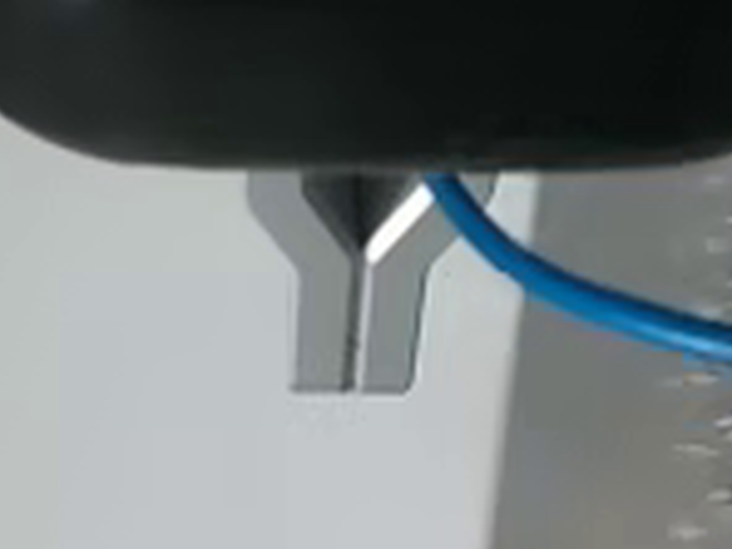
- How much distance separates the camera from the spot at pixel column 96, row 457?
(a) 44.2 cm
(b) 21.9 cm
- a
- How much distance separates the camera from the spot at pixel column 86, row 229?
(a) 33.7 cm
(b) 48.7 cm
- b
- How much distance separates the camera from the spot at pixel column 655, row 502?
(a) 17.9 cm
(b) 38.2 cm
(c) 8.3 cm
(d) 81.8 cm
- b
